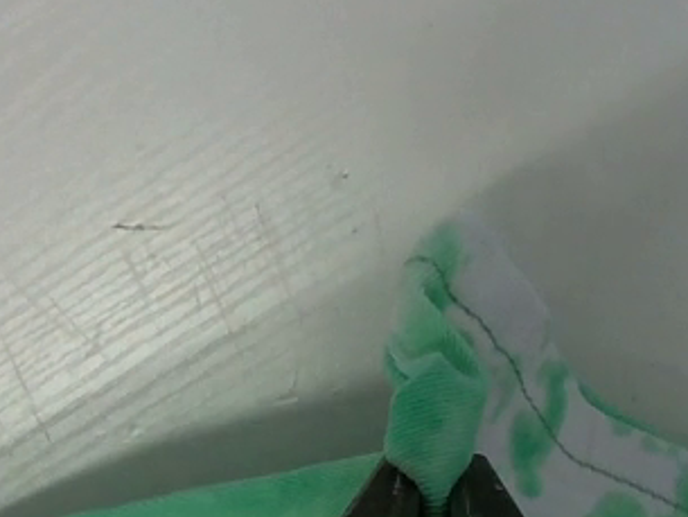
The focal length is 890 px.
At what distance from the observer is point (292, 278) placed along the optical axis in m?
0.19

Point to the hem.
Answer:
[465,362]

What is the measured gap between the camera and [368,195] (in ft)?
0.62

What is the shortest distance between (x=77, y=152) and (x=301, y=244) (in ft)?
0.16

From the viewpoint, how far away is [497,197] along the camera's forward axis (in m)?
0.19

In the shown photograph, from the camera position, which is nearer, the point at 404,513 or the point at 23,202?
the point at 404,513

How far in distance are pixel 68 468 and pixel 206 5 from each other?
0.10 metres

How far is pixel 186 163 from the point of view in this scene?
0.19 metres

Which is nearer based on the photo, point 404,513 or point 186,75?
point 404,513

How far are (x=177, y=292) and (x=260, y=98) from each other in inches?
1.74

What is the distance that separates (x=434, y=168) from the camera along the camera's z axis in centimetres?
18.9

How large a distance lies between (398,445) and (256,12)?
97 mm

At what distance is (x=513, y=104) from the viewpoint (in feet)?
0.62

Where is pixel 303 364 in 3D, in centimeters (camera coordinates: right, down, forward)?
(-0.9, 2.3, 19.4)

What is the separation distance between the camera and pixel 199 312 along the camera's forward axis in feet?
0.64

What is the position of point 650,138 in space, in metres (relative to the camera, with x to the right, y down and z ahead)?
(0.065, -0.026, 0.187)

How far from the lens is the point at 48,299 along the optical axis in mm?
195
